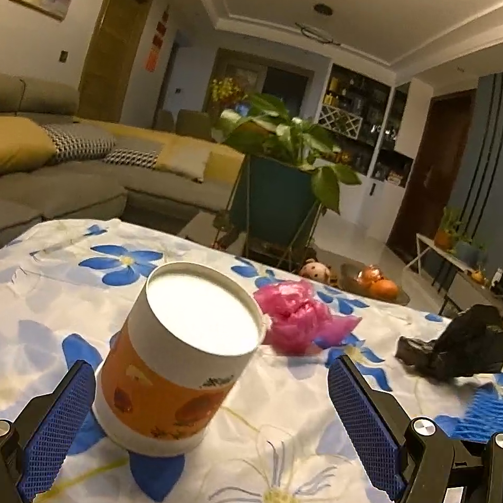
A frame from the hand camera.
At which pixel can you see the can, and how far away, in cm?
[179, 358], 11.4 cm
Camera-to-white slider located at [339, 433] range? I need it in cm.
I don't see the white slider anywhere in the frame.
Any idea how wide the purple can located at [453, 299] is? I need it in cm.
There isn't a purple can in this view.
